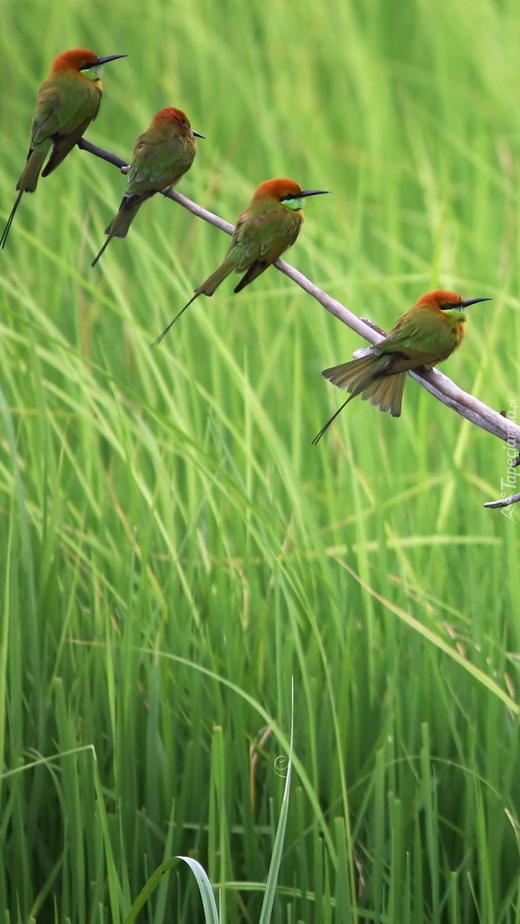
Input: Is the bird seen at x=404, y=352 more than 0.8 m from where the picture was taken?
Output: yes
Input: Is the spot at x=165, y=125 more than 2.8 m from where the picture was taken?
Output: no
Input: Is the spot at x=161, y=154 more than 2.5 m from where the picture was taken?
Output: no
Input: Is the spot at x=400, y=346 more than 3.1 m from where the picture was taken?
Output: no
